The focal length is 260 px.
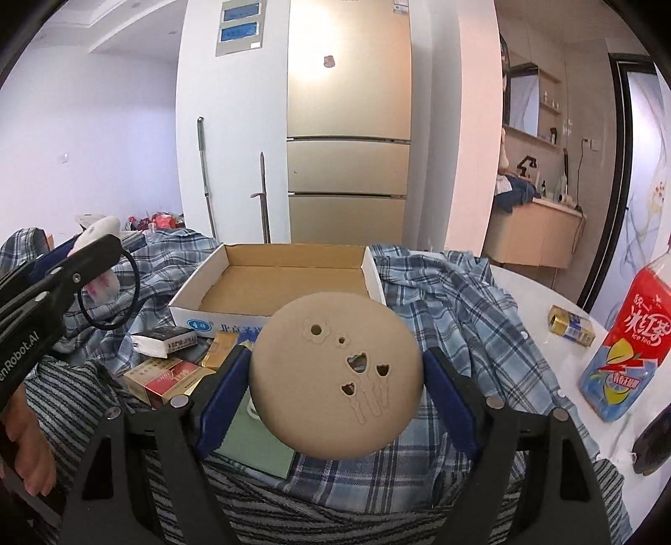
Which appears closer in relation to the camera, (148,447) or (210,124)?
(148,447)

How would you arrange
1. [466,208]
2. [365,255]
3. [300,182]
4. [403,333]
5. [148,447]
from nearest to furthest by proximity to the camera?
[148,447], [403,333], [365,255], [300,182], [466,208]

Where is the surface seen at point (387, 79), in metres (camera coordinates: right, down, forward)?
(0.222, -0.834, 0.816)

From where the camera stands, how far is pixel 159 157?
250.8 centimetres

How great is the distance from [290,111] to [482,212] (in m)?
1.053

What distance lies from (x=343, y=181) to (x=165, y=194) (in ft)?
9.812

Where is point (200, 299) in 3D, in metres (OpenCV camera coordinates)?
(-0.184, 0.026, 0.321)

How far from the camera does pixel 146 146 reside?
2.257 metres

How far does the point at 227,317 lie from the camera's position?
0.250 meters

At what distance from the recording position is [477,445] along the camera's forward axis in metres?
0.054

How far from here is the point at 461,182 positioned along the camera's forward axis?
1088mm

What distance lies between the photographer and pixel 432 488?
0.410ft

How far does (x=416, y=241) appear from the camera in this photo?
1.727 meters

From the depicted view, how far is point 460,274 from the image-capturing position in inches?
12.77

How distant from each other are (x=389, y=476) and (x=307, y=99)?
1.167 meters

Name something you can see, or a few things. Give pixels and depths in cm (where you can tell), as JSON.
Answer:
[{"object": "plaid shirt", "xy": [461, 302], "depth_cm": 30.3}, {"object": "red iced-tea bottle", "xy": [629, 336]}, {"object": "open cardboard box", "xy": [285, 285], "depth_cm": 37.3}, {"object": "small yellow box", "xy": [573, 325]}]

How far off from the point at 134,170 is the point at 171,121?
0.938m

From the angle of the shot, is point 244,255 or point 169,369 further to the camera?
point 244,255
